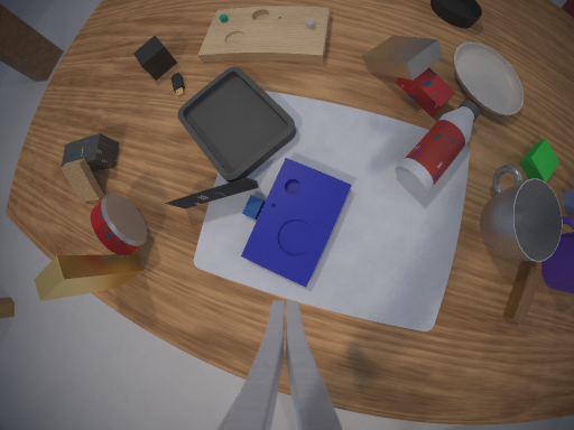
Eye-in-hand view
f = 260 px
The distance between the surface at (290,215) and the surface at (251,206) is 51mm.
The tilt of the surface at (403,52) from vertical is 52°.
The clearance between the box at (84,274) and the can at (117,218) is 5mm.
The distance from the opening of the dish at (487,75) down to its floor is 17mm.
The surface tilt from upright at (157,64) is 0°.
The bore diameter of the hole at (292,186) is 18mm.
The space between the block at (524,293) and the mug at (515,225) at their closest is 25mm.
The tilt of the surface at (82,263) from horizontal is 90°.
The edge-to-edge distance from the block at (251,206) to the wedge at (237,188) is 9mm.
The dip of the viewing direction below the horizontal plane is 81°.
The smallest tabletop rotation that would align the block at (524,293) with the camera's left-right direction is 68°.
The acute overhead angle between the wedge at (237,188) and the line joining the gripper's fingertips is 14°.
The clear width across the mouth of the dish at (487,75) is 133mm.
